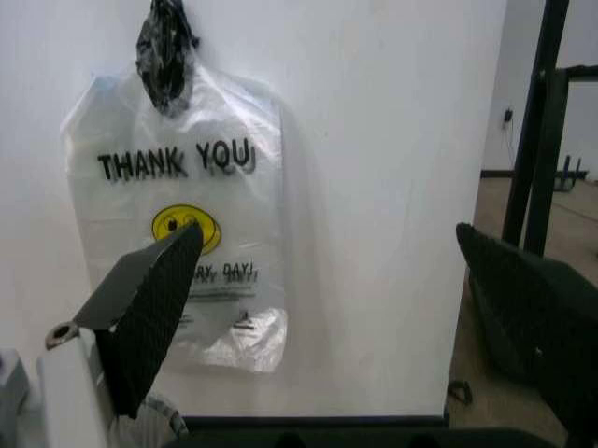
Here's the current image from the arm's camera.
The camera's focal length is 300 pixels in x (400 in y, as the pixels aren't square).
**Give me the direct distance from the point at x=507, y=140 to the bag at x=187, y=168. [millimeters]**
2712 millimeters

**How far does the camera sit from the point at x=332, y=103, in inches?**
18.9 inches

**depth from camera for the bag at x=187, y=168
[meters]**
0.464 meters

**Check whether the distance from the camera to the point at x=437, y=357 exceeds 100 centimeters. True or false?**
false

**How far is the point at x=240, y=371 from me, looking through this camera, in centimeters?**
60.0 centimeters

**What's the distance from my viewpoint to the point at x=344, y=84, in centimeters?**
47.2 centimeters

